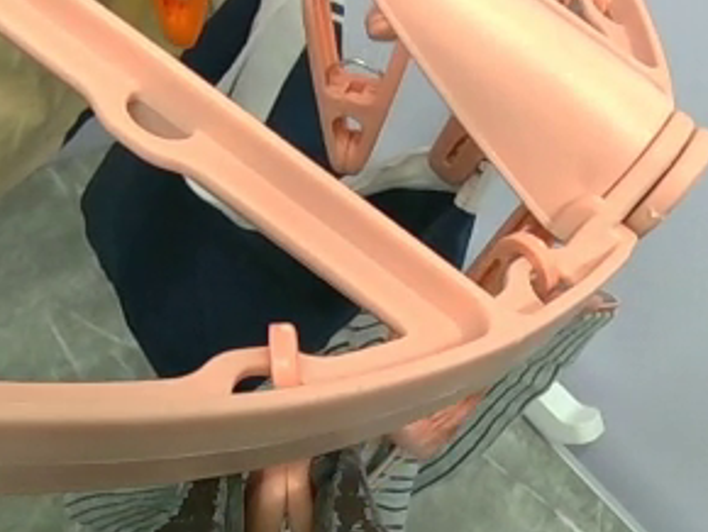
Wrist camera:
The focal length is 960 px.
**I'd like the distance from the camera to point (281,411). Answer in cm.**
It's 11.0 cm away.

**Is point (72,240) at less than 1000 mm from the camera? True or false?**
True

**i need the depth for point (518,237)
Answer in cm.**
It's about 17.3 cm away.

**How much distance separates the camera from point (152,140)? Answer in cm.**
About 14.4 cm from the camera.

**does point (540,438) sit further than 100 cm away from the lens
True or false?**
False

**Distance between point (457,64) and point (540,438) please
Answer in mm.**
Roughly 531 mm.

